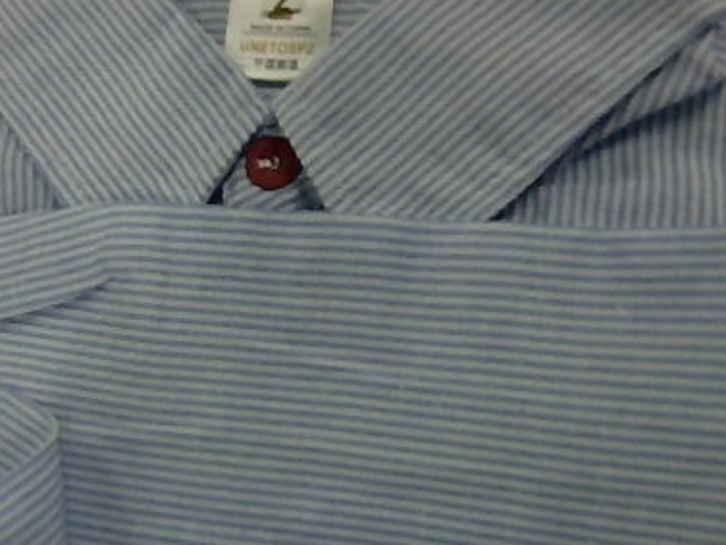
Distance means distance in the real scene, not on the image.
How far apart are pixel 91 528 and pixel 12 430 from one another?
0.030 meters

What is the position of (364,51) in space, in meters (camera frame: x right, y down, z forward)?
(0.000, -0.048, 0.196)

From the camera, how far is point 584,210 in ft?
0.627

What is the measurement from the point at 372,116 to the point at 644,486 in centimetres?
9.5

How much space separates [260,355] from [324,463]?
27 millimetres

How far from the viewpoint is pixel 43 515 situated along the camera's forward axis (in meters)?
0.188

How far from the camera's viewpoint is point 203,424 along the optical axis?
0.193 meters

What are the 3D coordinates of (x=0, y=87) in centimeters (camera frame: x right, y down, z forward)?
(-8.8, -4.5, 21.8)

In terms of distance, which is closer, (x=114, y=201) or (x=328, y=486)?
(x=328, y=486)

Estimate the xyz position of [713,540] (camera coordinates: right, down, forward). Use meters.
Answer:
(0.066, 0.050, 0.167)

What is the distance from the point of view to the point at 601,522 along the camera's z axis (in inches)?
6.77

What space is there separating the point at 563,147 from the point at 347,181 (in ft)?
0.149

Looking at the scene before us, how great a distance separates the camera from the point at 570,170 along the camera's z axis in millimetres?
197

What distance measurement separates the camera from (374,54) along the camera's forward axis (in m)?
0.196

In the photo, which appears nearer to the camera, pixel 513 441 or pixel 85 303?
pixel 513 441

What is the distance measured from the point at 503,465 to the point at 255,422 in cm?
5.4

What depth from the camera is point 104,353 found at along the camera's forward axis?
20.2 cm

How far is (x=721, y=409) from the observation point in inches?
6.72

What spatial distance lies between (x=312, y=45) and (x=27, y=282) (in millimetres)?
87

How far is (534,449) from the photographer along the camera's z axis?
0.581 feet

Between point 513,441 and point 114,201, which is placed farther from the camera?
point 114,201
